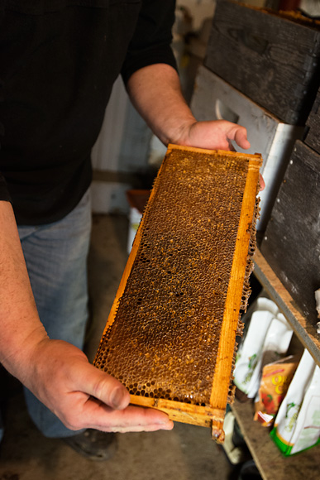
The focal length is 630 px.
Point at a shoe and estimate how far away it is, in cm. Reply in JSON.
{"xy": [93, 444], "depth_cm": 159.2}
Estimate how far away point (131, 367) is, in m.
0.862
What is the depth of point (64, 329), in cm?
149.6
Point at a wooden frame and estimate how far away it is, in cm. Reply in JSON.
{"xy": [229, 311], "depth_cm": 92.4}
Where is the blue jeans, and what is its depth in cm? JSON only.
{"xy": [58, 290], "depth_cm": 144.8}
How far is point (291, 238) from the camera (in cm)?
114.1
